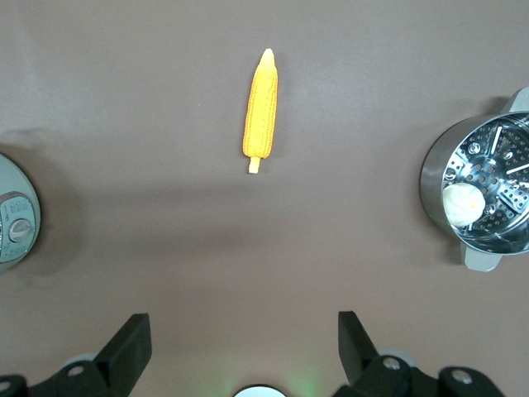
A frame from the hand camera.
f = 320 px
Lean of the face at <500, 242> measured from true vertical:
18°
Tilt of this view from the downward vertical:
12°
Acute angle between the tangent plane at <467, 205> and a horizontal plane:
15°
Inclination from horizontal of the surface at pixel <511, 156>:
8°
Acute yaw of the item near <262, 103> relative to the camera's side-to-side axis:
84°
